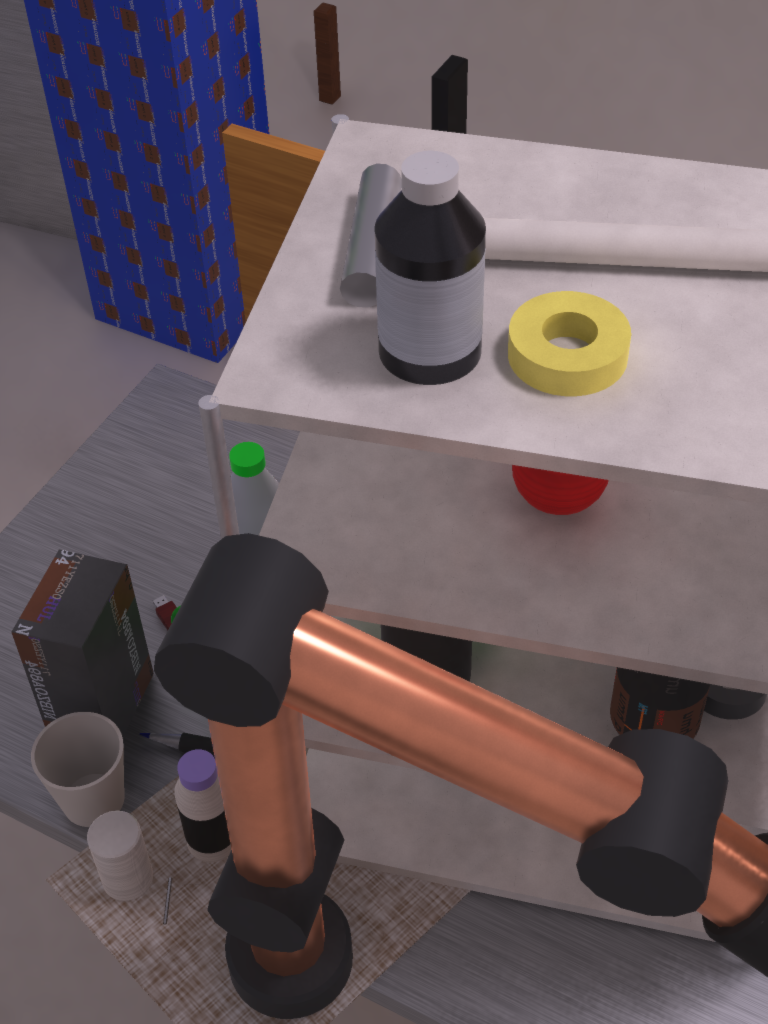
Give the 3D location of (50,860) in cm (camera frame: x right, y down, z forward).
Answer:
(-47.6, 49.8, 207.3)

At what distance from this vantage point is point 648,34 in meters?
3.52

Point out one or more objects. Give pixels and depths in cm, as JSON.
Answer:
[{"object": "cylinder", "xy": [120, 855], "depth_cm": 112.5}, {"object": "cup", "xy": [81, 762], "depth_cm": 124.5}]

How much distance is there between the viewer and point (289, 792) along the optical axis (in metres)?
0.91

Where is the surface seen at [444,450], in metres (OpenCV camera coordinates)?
(0.034, -0.034, 0.806)

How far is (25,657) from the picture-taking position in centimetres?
119.3

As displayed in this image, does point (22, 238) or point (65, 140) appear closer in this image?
point (65, 140)

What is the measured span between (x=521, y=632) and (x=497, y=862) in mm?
336

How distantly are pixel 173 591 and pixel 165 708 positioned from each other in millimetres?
135

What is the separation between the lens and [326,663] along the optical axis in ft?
2.62

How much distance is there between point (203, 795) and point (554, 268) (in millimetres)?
506

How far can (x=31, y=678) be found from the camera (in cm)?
121.6

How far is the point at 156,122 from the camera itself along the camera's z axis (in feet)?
7.86

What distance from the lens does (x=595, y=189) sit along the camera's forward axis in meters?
0.95

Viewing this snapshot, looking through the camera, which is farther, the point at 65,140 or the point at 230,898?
the point at 65,140

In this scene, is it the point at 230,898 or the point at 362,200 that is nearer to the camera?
the point at 362,200

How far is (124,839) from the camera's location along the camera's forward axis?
1.13m

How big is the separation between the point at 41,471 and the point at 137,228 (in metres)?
0.47
